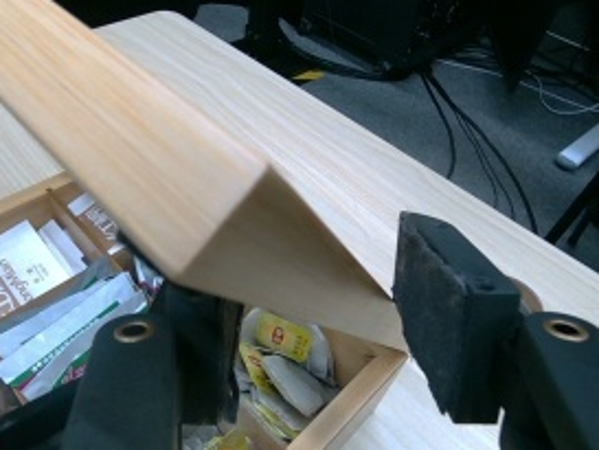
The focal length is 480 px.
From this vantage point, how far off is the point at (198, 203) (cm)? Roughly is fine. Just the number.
5
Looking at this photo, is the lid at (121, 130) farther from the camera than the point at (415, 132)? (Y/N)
N
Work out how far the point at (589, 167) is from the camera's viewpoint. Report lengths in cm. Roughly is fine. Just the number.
159
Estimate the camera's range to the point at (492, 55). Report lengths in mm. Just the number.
2009
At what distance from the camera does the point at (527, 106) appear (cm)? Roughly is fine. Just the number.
181
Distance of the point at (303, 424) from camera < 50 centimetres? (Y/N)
Y
